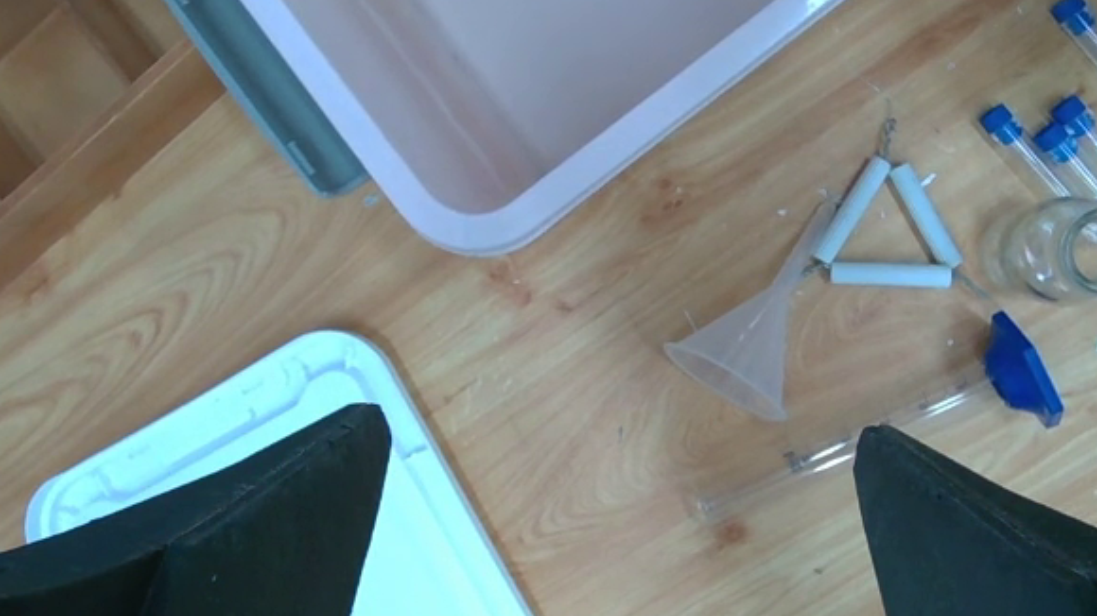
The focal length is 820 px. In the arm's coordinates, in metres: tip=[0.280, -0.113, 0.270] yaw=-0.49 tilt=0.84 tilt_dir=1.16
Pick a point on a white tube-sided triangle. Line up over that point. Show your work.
White tube-sided triangle: pixel (889, 235)
Spot straight below the gripper: (667, 348)
Gap right in the image ≈ 0.105 m
Gap up in the image ≈ 0.055 m
Image right, in the arm's axes = (cos(yaw), sin(yaw)) = (cos(-0.49), sin(-0.49)) = (0.882, -0.471)
Image up, in the arm's axes = (-sin(yaw), cos(yaw)) = (0.471, 0.882)
Move = gap right * image right + gap up * image up = 0.105 * (0.882, -0.471) + 0.055 * (0.471, 0.882) = (0.119, -0.001) m
New position = tip + move = (0.280, -0.113) + (0.119, -0.001) = (0.399, -0.114) m
Length of the move = sqrt(0.119^2 + (-0.001)^2) = 0.119 m
Lined up before the move (within 0.02 m)? 0.119 >= 0.02, so no
